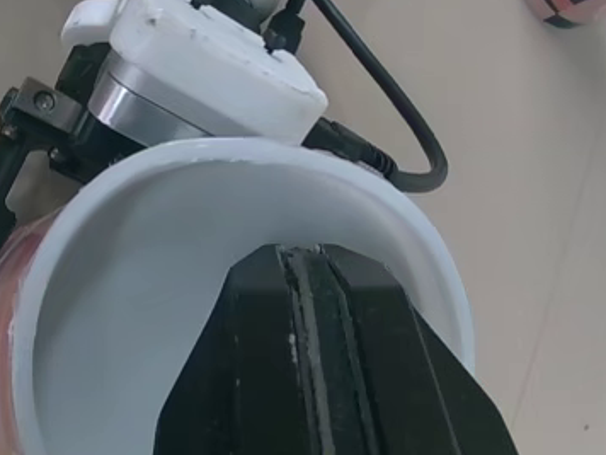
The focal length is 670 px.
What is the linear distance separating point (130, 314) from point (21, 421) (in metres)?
0.028

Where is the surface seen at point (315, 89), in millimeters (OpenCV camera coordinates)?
(3, -32, 156)

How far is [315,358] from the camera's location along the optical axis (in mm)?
66

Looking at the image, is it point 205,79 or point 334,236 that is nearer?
point 334,236

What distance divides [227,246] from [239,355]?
39 mm

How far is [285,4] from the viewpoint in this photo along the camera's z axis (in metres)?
0.208

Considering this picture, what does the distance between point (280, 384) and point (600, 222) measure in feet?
1.167

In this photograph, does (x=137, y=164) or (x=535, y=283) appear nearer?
(x=137, y=164)

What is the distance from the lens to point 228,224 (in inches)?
3.96

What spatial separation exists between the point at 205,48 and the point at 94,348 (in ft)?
0.229

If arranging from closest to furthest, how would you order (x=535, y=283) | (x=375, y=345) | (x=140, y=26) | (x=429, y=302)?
(x=375, y=345)
(x=429, y=302)
(x=140, y=26)
(x=535, y=283)

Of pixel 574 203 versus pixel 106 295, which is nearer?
pixel 106 295

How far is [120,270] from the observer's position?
99mm

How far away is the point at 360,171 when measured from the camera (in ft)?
0.314

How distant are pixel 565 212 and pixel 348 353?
0.326 metres

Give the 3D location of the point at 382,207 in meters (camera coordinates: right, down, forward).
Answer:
(0.011, -0.003, 0.097)

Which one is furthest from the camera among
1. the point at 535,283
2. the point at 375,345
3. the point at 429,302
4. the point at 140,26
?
the point at 535,283

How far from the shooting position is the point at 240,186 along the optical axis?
0.315 ft

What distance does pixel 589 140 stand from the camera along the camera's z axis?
0.382 meters

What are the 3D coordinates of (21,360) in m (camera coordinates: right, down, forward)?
(-0.034, 0.016, 0.079)

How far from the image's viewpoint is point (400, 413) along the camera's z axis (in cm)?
6.2

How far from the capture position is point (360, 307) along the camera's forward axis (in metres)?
0.072

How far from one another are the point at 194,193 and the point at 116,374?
0.104 feet
